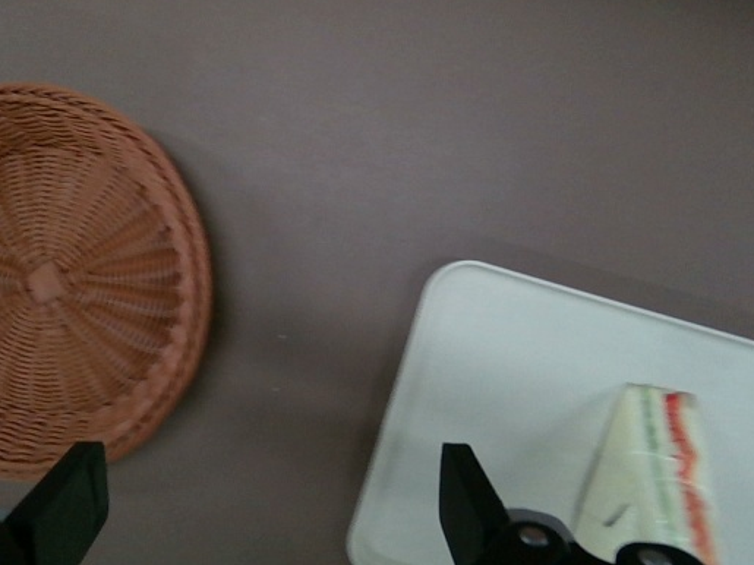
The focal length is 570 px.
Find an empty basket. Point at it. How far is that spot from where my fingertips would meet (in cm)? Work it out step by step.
Where the fingertips would meet: pixel (278, 450), depth ≈ 16.3 cm
Empty basket: pixel (24, 277), depth ≈ 45.8 cm
Ahead = object depth - fingertip depth = 45.8 - 16.3 = 29.5 cm
Right of the fingertips ≈ -22.8 cm
Down from the fingertips ≈ -4.5 cm
Total distance = sqrt(ahead^2 + right^2 + down^2) = sqrt(29.5^2 + (-22.8)^2 + (-4.5)^2) = 37.6 cm
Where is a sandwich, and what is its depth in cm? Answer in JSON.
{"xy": [647, 474], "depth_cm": 39.3}
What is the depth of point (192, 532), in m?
0.466
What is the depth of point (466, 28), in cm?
42.5
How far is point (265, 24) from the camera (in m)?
0.440
